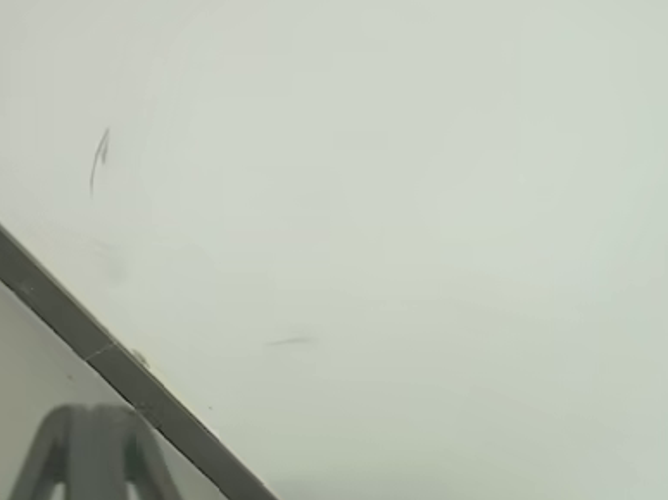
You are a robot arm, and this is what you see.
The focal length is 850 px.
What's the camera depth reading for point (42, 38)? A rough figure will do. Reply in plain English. Point (42, 38) is at a depth of 0.66 metres.
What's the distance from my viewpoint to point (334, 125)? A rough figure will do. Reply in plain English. In this image, the depth of point (334, 125) is roughly 0.70 metres.
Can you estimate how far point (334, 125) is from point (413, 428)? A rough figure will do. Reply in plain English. Point (413, 428) and point (334, 125) are 0.34 metres apart.
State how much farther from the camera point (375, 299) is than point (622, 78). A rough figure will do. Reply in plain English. Measured from the camera, point (375, 299) sits behind point (622, 78) by 0.11 metres.
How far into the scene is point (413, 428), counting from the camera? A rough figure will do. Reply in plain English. From where the picture was taken, point (413, 428) is about 0.87 metres away.
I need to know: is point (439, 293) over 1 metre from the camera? no
